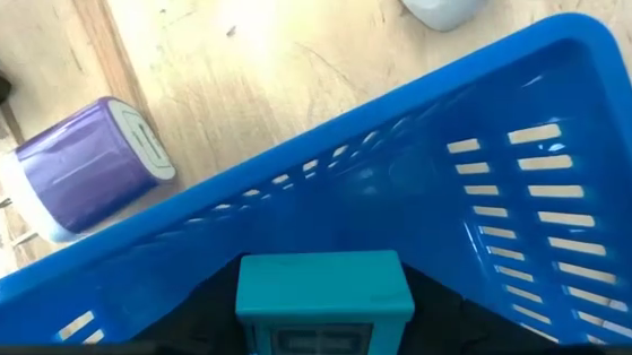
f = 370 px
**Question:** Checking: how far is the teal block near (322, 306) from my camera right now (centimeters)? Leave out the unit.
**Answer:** 7

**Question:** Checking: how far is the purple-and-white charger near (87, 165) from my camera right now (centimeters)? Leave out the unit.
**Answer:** 9

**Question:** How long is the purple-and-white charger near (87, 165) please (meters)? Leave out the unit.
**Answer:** 0.04

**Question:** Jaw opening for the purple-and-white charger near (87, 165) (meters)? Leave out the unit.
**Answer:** 0.03

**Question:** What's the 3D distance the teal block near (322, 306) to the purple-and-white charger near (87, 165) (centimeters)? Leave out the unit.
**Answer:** 7

